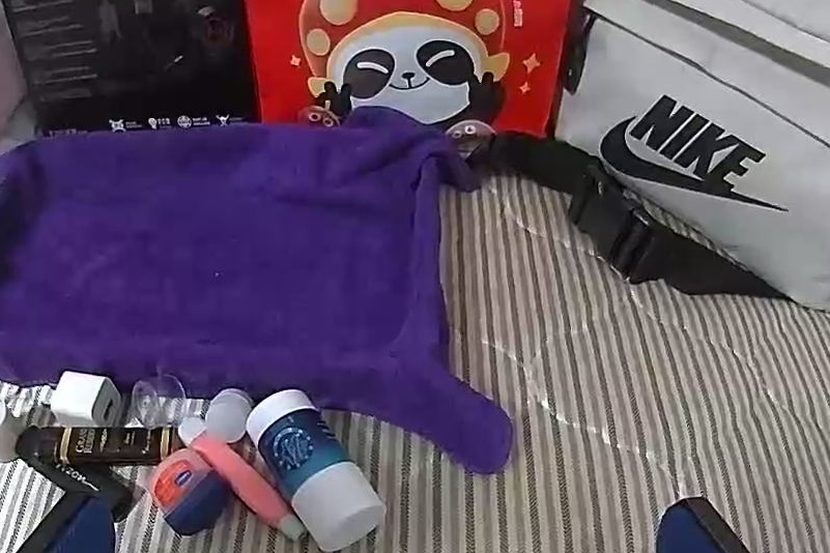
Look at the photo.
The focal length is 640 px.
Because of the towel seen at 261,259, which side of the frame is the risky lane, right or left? left
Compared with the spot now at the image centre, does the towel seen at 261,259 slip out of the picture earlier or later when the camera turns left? later
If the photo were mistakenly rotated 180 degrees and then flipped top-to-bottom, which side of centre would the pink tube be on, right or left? right
